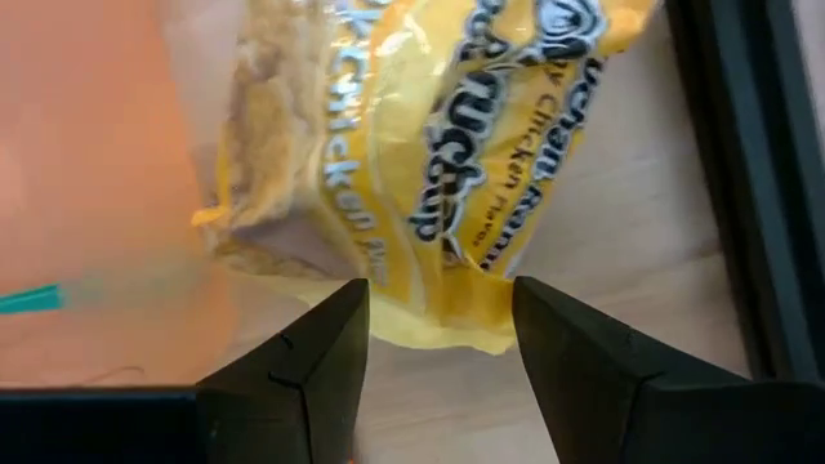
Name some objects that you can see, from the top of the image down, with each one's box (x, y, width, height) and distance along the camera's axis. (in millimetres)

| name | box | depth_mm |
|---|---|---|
| orange translucent plastic container | [0, 0, 238, 388] | 172 |
| black plastic tray | [665, 0, 160, 380] | 118 |
| teal plastic stick | [0, 285, 64, 31] | 180 |

